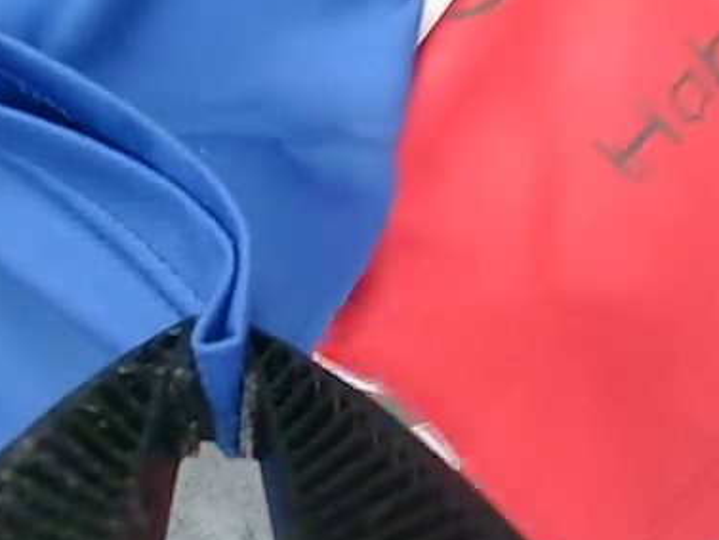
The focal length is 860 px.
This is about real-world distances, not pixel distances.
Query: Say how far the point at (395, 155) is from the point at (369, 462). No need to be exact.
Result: 11 cm
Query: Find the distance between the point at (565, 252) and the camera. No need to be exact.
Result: Maybe 22 cm.
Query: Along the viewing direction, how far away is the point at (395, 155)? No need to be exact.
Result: 21 cm or so.
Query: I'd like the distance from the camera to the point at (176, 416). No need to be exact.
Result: Estimated at 12 cm.
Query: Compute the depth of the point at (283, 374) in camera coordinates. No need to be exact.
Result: 12 cm, roughly.
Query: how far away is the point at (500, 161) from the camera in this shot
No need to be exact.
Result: Maybe 22 cm.
